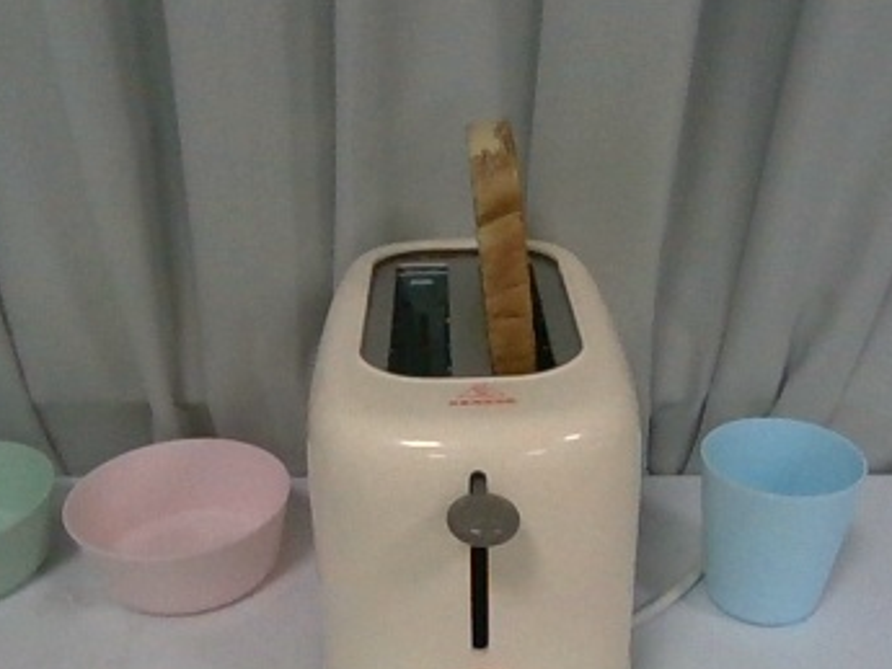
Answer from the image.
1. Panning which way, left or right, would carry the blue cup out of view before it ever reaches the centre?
left
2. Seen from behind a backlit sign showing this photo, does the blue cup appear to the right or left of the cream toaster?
left
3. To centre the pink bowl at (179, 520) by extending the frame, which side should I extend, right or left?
left
